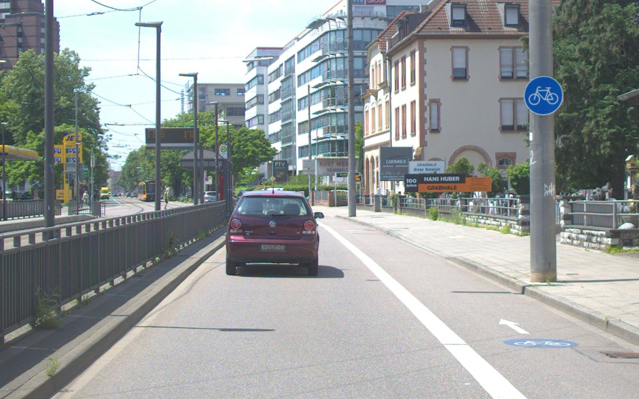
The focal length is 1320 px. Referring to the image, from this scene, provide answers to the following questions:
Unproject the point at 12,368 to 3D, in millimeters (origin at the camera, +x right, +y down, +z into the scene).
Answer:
(-2390, 1305, 10295)

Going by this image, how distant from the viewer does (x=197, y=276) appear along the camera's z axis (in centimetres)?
2226

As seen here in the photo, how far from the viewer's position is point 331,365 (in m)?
11.8

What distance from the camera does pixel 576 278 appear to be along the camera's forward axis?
21996 millimetres

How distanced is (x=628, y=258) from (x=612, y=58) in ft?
65.7

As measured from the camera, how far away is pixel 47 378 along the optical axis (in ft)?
32.2

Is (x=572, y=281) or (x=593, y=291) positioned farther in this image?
(x=572, y=281)

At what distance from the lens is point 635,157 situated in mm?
44569

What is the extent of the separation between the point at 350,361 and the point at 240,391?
90.0 inches

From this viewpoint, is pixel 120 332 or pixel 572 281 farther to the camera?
pixel 572 281

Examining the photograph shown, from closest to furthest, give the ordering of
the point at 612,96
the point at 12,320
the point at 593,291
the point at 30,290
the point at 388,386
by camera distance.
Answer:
the point at 388,386, the point at 12,320, the point at 30,290, the point at 593,291, the point at 612,96

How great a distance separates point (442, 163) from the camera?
75.0 m

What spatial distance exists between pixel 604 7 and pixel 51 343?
37312 mm

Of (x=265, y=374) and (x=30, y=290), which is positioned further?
(x=30, y=290)

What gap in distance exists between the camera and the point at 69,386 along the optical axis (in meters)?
10.0

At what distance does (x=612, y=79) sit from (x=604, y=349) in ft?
110

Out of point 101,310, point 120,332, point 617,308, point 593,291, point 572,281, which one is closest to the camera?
point 120,332

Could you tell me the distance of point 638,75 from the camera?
45.9 metres

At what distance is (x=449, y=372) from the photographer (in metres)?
11.4

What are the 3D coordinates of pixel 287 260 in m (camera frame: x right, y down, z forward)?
(-0.52, 1.00, 21.96)

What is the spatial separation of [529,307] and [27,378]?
9.64 m

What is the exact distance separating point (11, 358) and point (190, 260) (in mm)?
15795

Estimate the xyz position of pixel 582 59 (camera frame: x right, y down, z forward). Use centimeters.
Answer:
(929, -491, 4652)
